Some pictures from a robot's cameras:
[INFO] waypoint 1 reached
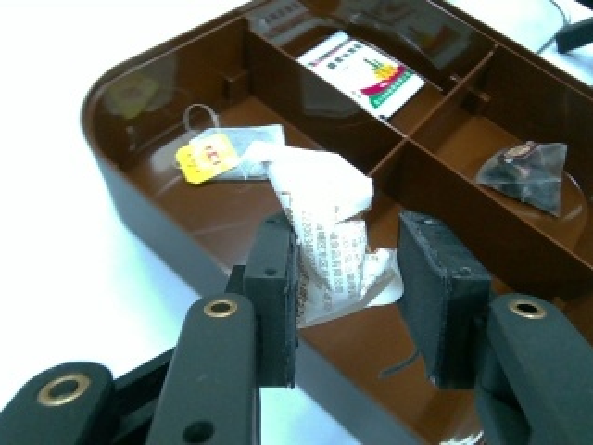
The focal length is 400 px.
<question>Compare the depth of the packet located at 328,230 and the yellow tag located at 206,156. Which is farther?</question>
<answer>The yellow tag.</answer>
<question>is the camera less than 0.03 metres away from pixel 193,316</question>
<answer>No.</answer>
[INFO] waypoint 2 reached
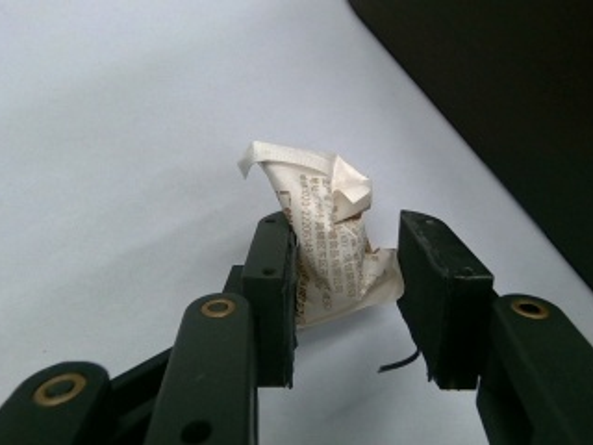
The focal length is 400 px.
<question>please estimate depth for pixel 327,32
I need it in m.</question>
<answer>Approx. 0.145 metres.</answer>
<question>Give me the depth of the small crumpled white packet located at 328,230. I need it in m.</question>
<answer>Approx. 0.087 metres.</answer>
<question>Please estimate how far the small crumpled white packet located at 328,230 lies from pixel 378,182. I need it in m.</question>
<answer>Approx. 0.050 metres.</answer>
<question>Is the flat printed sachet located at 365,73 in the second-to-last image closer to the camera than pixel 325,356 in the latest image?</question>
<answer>No.</answer>
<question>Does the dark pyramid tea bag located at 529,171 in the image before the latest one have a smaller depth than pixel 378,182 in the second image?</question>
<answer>No.</answer>
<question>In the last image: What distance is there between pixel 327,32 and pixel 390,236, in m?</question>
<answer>Approx. 0.078 metres.</answer>
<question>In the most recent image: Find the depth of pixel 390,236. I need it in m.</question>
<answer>Approx. 0.126 metres.</answer>
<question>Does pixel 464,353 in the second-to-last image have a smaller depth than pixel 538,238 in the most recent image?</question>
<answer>Yes.</answer>
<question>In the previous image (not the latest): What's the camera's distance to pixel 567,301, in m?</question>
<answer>Approx. 0.210 metres.</answer>
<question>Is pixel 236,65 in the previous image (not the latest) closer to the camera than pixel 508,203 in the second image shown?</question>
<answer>No.</answer>
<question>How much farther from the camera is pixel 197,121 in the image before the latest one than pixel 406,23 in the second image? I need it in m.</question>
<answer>0.132 metres.</answer>
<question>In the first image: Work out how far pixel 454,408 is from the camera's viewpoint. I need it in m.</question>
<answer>Approx. 0.195 metres.</answer>
